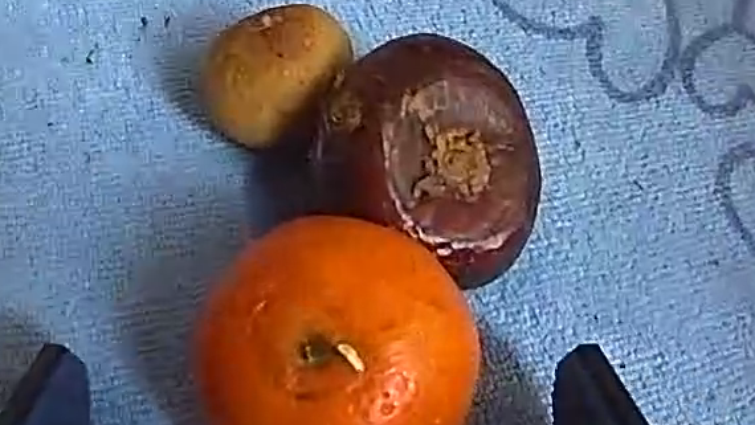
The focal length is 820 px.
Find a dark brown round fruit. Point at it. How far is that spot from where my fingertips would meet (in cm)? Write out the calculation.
Where the fingertips would meet: at (314, 362), depth ≈ 13.1 cm
Dark brown round fruit: at (423, 129), depth ≈ 12.6 cm
Forward = object depth - fingertip depth = 12.6 - 13.1 = -0.5 cm
Right of the fingertips ≈ 1.7 cm
Down from the fingertips ≈ -3.8 cm
Distance = √(forward² + right² + down²) = √((-0.5)² + 1.7² + (-3.8)²) = 4.2 cm
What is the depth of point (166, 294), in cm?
13.1
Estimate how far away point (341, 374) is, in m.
0.09
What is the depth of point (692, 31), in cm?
18.3
